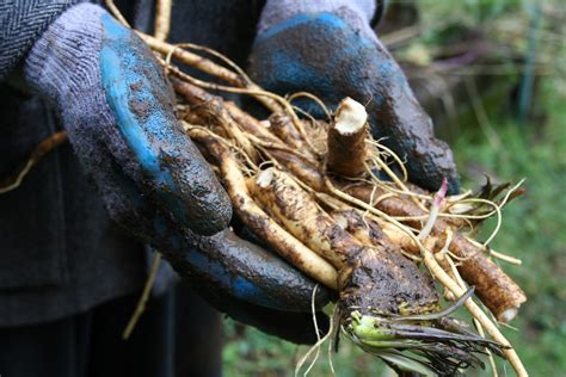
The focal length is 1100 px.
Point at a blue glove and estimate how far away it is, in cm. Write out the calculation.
Position in the image: (151, 159)
Edges: (50, 25), (275, 309)
Span in pixels = sqrt((275 - 50)**2 + (309 - 25)**2) = 362 px
True span ~ 18.2 cm
Depth = focal length * true span / span in pixels = 1100 * 18.2 / 362 = 55.3 cm
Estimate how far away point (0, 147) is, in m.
0.642
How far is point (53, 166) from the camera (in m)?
0.652
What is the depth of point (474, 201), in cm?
63.4
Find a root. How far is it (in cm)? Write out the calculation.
Position in the image: (460, 247)
Edges: (355, 185), (520, 304)
Span in pixels = sqrt((520 - 355)**2 + (304 - 185)**2) = 203 px
True span ~ 11.3 cm
Depth = focal length * true span / span in pixels = 1100 * 11.3 / 203 = 61.2 cm
